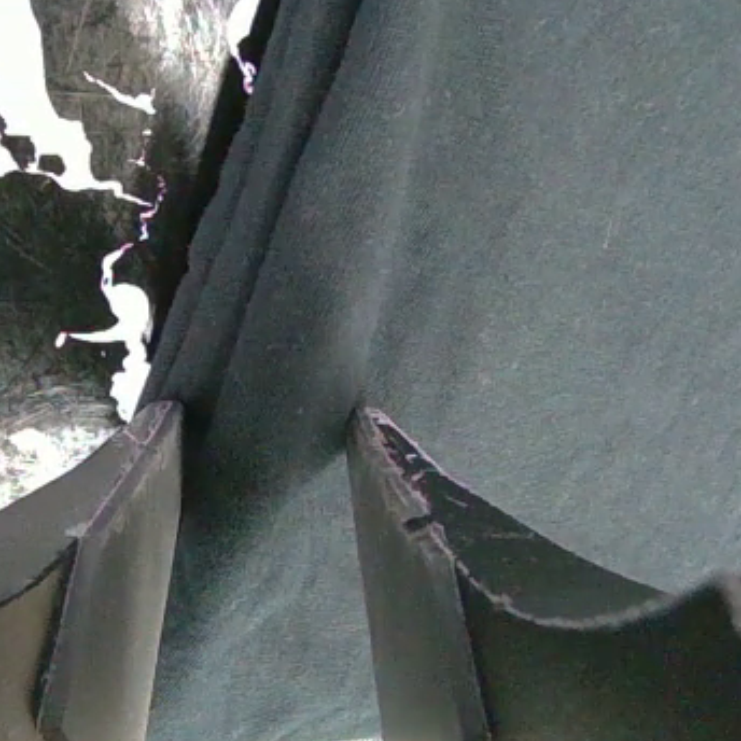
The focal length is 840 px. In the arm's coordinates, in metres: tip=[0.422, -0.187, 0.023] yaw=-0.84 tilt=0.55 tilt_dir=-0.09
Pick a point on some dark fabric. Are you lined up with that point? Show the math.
Dark fabric: at (591, 179)
Spot straight below the gripper: (259, 424)
Gap right in the image ≈ 0.075 m
Gap up in the image ≈ 0.033 m
Image right, in the arm's axes = (cos(yaw), sin(yaw)) = (cos(-0.84), sin(-0.84)) = (0.667, -0.745)
Image up, in the arm's axes = (-sin(yaw), cos(yaw)) = (0.745, 0.667)
Move = gap right × image right + gap up × image up = 0.075 × (0.667, -0.745) + 0.033 × (0.745, 0.667) = (0.075, -0.034) m
Goal = tip + move = (0.422, -0.187) + (0.075, -0.034) = (0.497, -0.221) m
Length of the move = √(0.075² + (-0.034)²) = 0.082 m
Lined up (within 0.02 m)? 0.082 ≥ 0.02, so no
